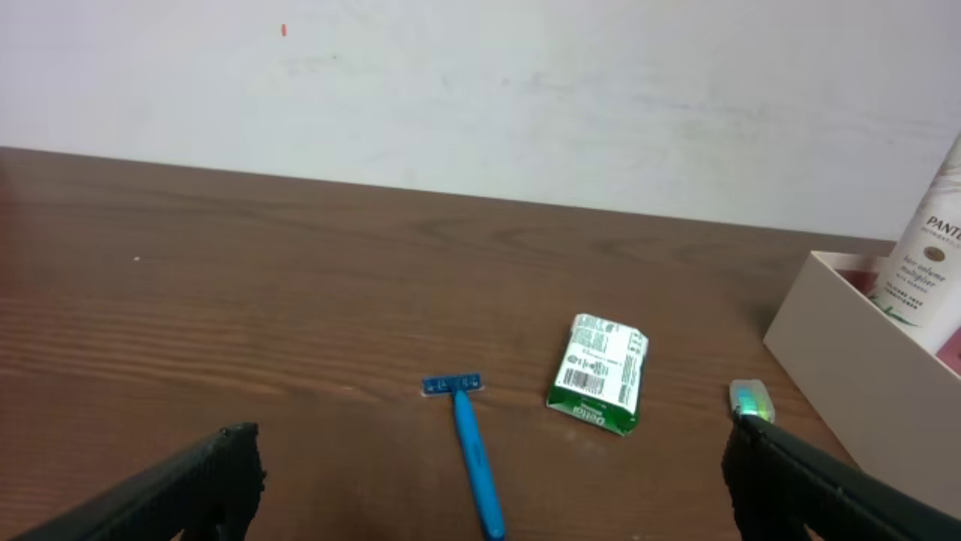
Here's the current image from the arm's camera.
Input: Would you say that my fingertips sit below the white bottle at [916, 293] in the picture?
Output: Yes.
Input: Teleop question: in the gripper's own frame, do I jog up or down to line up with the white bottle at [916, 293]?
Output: Go down.
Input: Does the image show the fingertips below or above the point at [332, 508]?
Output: In the image, the fingertips are above the point at [332, 508].
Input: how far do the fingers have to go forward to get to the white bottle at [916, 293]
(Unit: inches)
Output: Around 7.8 in forward.
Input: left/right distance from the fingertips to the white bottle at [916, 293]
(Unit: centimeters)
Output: Just about 27.2 cm right.
